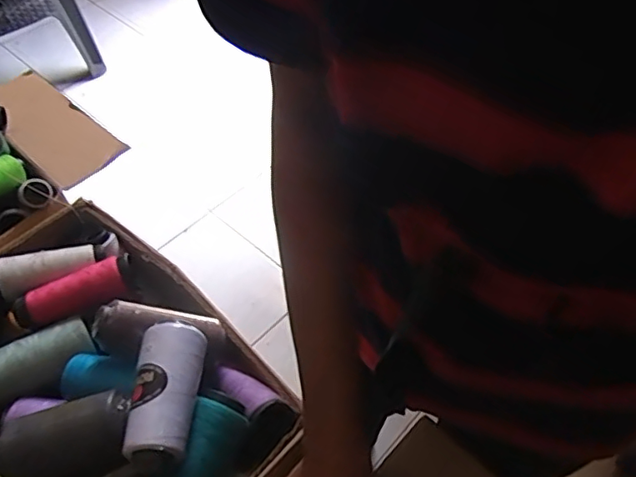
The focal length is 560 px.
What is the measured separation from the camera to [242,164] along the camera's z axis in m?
2.20

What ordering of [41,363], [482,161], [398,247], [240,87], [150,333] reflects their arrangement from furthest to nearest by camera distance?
[240,87] → [41,363] → [150,333] → [398,247] → [482,161]

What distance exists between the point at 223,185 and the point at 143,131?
343 millimetres

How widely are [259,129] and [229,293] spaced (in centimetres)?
102.4

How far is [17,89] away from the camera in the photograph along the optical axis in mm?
818

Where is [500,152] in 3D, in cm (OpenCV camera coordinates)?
(8.2, -3.9, 25.3)

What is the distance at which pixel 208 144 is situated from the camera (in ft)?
7.09

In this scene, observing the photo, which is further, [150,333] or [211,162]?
[211,162]

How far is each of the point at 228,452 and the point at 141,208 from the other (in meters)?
1.56

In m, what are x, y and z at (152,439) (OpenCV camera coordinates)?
(-0.118, 0.144, 0.403)

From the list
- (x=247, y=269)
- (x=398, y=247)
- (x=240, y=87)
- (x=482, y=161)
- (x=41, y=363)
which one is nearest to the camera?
(x=482, y=161)

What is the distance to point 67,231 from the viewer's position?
2.096ft

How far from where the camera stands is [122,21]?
6.694 feet

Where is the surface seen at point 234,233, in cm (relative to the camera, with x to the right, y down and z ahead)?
(-22.8, -1.5, 154.1)

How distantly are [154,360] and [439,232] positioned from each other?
0.25 meters

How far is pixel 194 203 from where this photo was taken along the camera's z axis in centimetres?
205.7

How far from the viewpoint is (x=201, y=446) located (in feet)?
1.45

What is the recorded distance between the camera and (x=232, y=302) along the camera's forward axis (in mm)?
1407

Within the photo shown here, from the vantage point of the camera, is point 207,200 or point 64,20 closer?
point 64,20

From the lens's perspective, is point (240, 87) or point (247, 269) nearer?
point (247, 269)

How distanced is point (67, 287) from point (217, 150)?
1677 mm

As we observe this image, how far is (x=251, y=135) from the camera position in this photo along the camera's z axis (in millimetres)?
2245

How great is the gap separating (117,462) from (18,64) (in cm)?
205.9
